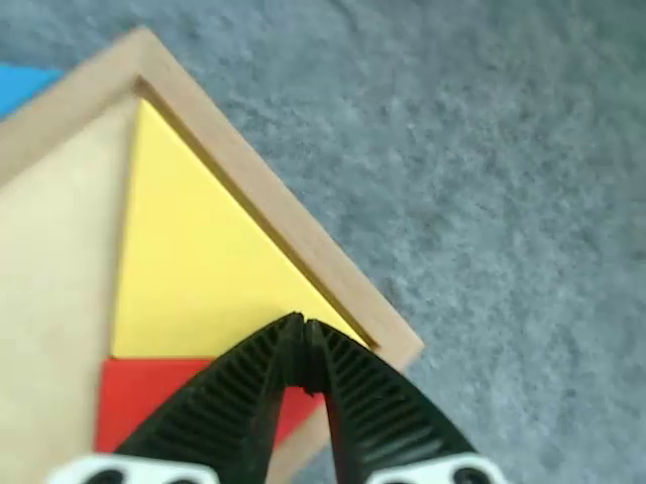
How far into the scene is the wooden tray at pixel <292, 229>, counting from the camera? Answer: Approx. 5.0 inches
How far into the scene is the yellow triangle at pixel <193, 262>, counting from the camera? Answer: Approx. 4.7 inches
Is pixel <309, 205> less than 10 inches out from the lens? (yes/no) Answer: Yes
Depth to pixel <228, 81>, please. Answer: Approx. 5.2 inches
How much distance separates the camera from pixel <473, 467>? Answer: Approx. 2.9 inches
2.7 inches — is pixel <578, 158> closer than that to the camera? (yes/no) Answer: No
